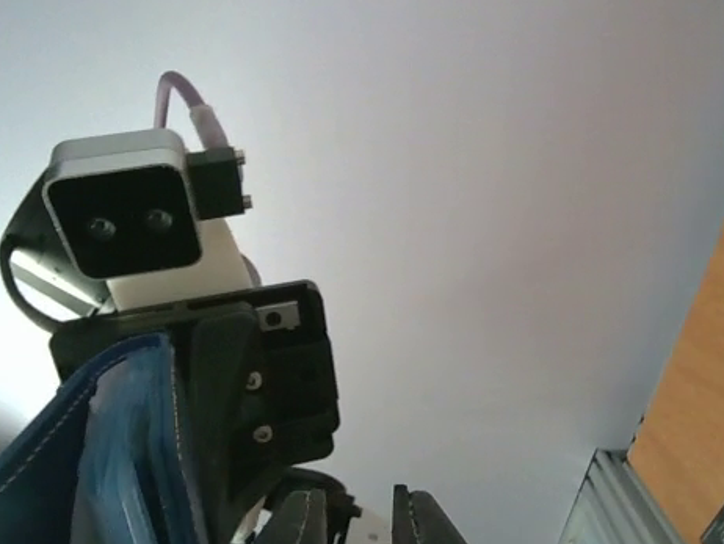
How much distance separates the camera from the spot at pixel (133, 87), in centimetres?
roughly 78.9 cm
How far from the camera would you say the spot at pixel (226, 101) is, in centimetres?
roughly 78.6 cm
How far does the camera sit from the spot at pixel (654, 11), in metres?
roughly 0.736 m
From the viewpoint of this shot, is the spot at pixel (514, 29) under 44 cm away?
no
